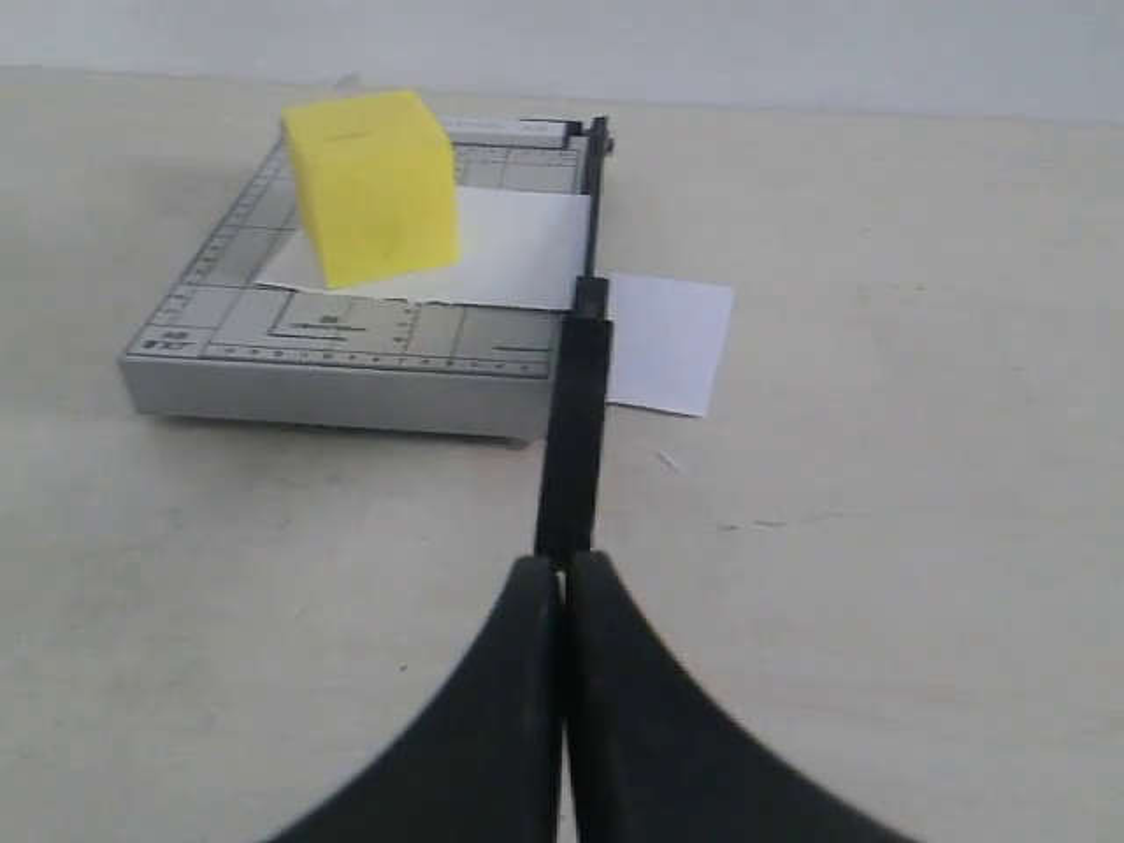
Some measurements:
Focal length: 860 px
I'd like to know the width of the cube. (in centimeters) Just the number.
6.7

